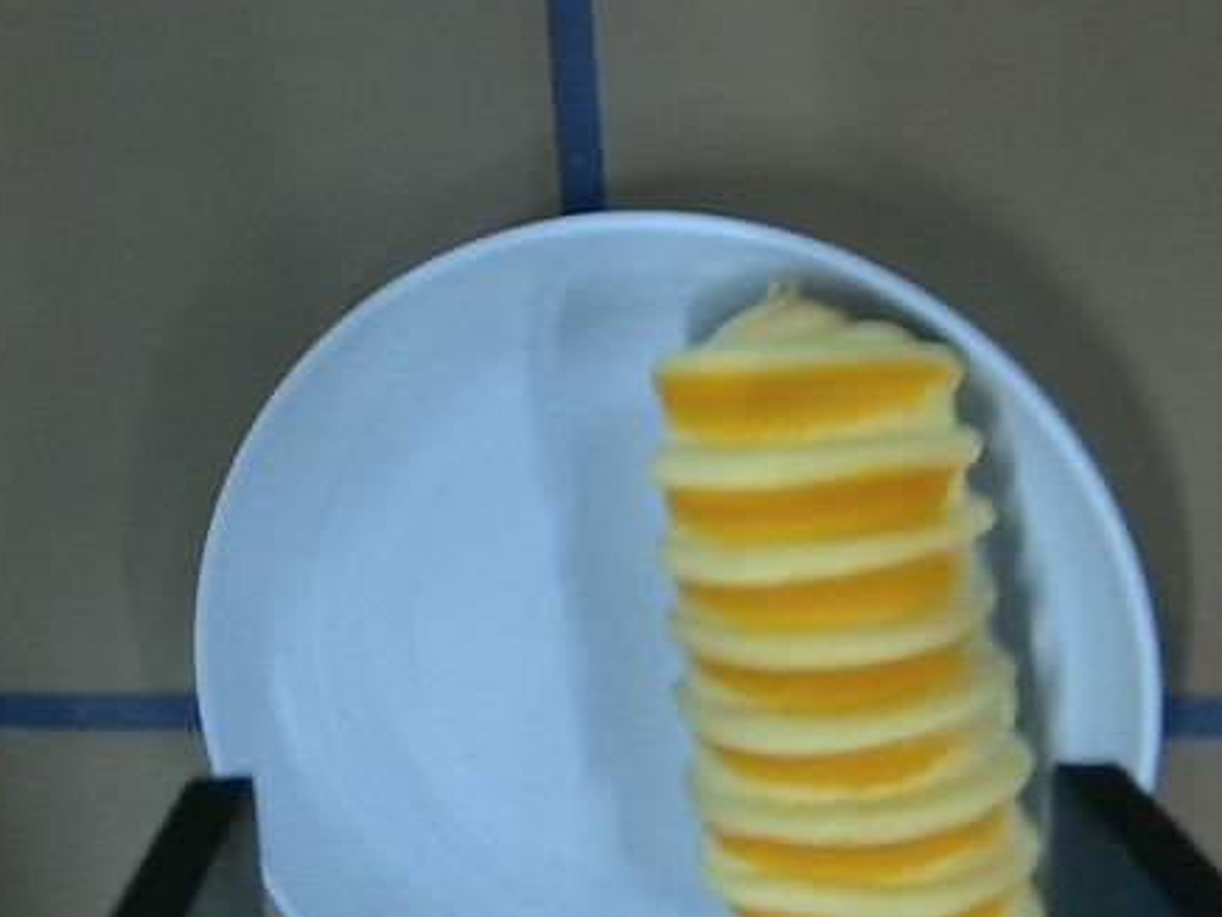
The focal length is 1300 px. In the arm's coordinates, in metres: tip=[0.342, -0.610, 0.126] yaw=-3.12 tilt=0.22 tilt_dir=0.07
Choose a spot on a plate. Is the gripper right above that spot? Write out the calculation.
Plate: pixel (435, 651)
Going straight down, the gripper lands at: (716, 588)
Gap right in the image ~ -0.071 m
Gap up in the image ~ -0.032 m
Image right, in the arm's axes = (cos(yaw), sin(yaw)) = (cos(-3.12), sin(-3.12)) = (-1.000, -0.022)
Image up, in the arm's axes = (-sin(yaw), cos(yaw)) = (0.022, -1.000)
Move = gap right * image right + gap up * image up = -0.071 * (-1.000, -0.022) + (-0.032) * (0.022, -1.000) = (0.070, 0.034) m
Target = tip + move = (0.342, -0.610) + (0.070, 0.034) = (0.412, -0.576) m
Distance to move = sqrt(0.070**2 + 0.034**2) = 0.078 m
Lined up (within 0.02 m)? 0.078 >= 0.02, so no
